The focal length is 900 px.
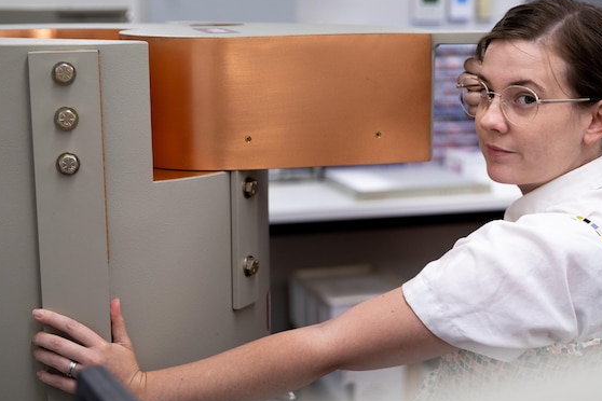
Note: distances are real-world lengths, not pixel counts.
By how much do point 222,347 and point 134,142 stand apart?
0.27 metres

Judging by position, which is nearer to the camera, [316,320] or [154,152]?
[154,152]

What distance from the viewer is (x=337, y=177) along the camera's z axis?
2644 mm

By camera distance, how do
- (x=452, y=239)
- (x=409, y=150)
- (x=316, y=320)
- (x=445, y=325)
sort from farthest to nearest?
(x=452, y=239) > (x=316, y=320) > (x=409, y=150) > (x=445, y=325)

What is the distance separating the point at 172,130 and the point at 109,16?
4.10ft

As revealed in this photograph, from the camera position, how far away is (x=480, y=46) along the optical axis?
107 centimetres

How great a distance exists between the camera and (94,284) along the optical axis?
89 centimetres

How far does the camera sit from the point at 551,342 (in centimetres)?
89

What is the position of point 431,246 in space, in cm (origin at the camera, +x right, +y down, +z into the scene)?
(46, 16, 320)

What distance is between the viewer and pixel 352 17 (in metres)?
2.87

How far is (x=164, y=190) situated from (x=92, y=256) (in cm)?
10

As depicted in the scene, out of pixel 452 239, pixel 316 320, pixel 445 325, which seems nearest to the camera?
pixel 445 325

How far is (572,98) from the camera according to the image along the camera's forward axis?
96cm

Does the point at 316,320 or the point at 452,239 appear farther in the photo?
the point at 452,239

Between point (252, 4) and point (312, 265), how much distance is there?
38.5 inches

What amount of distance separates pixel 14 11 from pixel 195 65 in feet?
3.86

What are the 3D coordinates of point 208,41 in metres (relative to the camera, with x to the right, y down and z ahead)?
(-0.09, -0.16, 0.92)

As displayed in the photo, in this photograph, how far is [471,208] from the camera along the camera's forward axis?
8.03 feet

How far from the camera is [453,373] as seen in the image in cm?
100

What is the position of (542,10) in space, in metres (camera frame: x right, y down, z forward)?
(0.26, -0.20, 0.97)

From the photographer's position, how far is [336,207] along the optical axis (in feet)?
7.86

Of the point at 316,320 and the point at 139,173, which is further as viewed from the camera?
the point at 316,320

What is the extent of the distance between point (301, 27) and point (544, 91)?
1.04 ft
